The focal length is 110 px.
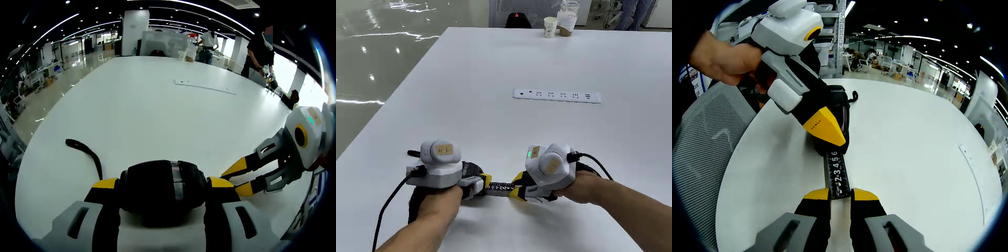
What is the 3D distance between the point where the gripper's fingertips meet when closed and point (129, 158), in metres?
0.093

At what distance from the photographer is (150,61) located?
68.4cm

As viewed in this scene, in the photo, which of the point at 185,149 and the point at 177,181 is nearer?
the point at 177,181

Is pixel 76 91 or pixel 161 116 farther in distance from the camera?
pixel 76 91

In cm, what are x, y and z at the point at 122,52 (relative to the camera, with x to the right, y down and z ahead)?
(-192.2, -332.6, 378.5)

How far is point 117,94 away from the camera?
0.322m

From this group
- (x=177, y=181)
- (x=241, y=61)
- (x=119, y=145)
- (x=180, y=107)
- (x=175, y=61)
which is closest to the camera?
(x=177, y=181)

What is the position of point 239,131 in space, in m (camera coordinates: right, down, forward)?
(0.207, 0.010, 0.263)

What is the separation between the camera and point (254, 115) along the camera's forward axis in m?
0.350

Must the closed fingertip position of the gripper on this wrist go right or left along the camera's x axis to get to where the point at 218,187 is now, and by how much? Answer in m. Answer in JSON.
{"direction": "right", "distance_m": 0.042}

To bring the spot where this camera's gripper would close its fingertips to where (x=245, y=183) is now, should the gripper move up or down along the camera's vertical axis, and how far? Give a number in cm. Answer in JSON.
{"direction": "down", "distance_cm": 2.3}

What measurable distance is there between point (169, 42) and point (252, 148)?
109.7 centimetres

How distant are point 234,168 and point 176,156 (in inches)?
4.06

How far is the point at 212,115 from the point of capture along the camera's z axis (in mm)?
296

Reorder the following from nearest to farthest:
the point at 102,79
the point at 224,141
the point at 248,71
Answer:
the point at 224,141 < the point at 102,79 < the point at 248,71

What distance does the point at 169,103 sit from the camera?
309 mm

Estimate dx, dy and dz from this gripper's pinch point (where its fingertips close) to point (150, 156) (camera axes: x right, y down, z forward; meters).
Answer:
(-0.030, -0.008, 0.073)

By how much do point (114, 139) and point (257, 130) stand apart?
42.2 cm

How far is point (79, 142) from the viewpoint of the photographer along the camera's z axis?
171mm

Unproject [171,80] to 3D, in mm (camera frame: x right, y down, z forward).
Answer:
(25, -208, 448)

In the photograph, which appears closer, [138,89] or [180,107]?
[180,107]

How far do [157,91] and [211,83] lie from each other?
31.6cm

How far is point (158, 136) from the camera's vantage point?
22.2 cm

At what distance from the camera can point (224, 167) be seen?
0.184m

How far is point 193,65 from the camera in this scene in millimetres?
767

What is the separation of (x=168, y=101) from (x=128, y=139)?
0.548 feet

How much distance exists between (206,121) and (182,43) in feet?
3.256
